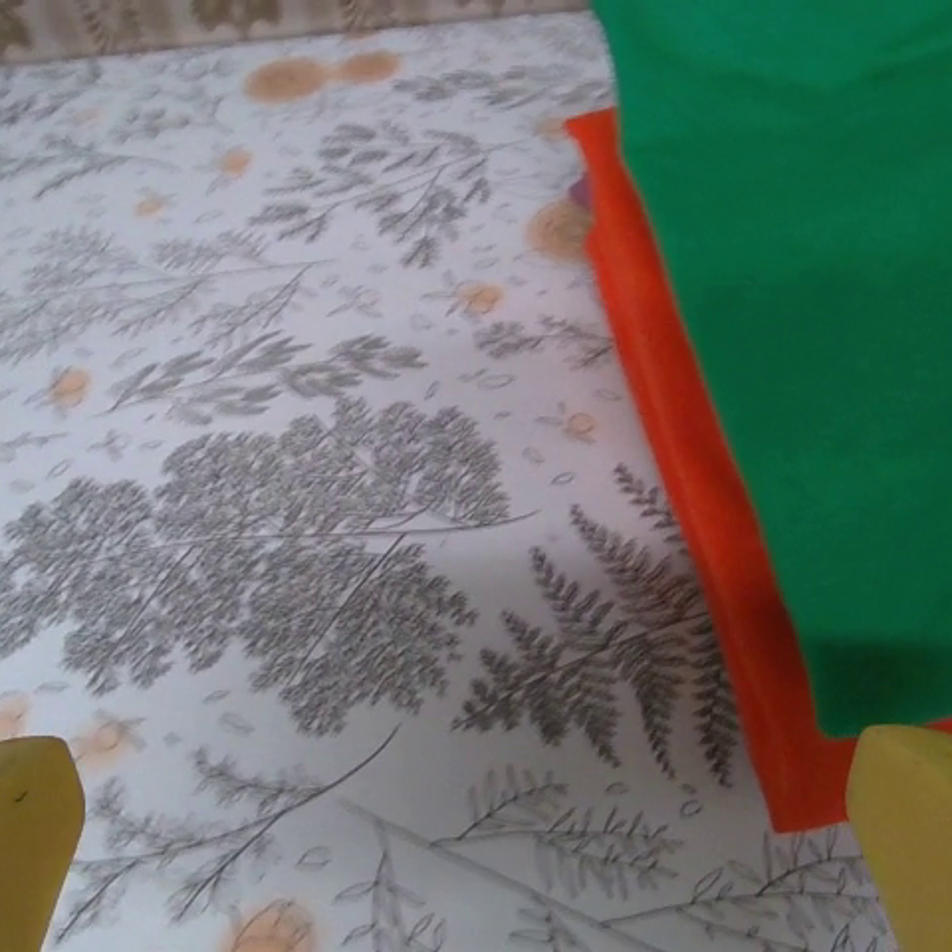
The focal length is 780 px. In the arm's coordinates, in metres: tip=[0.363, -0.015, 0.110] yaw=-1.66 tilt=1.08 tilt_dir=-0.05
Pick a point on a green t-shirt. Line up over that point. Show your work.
Green t-shirt: at (857, 173)
Spot straight below the gripper: (497, 896)
Offset right in the image ~ 0.088 m
Offset up in the image ~ 0.125 m
Image right, in the arm's axes = (cos(yaw), sin(yaw)) = (cos(-1.66), sin(-1.66)) = (-0.089, -0.996)
Image up, in the arm's axes = (-sin(yaw), cos(yaw)) = (0.996, -0.089)
Move = offset right * image right + offset up * image up = 0.088 * (-0.089, -0.996) + 0.125 * (0.996, -0.089) = (0.117, -0.099) m
Target = tip + move = (0.363, -0.015) + (0.117, -0.099) = (0.480, -0.114) m
Length of the move = sqrt(0.117**2 + (-0.099)**2) = 0.153 m
Lined up before the move (within 0.02 m)? 0.153 >= 0.02, so no
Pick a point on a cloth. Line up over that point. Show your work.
Cloth: at (800, 764)
Spot straight below the gripper: (497, 896)
Offset right in the image ~ 0.062 m
Offset up in the image ~ 0.018 m
Image right, in the arm's axes = (cos(yaw), sin(yaw)) = (cos(-1.66), sin(-1.66)) = (-0.089, -0.996)
Image up, in the arm's axes = (-sin(yaw), cos(yaw)) = (0.996, -0.089)
Move = offset right * image right + offset up * image up = 0.062 * (-0.089, -0.996) + 0.018 * (0.996, -0.089) = (0.012, -0.063) m
Target = tip + move = (0.363, -0.015) + (0.012, -0.063) = (0.375, -0.078) m
Length of the move = sqrt(0.012**2 + (-0.063)**2) = 0.064 m
Lined up before the move (within 0.02 m)? 0.064 >= 0.02, so no
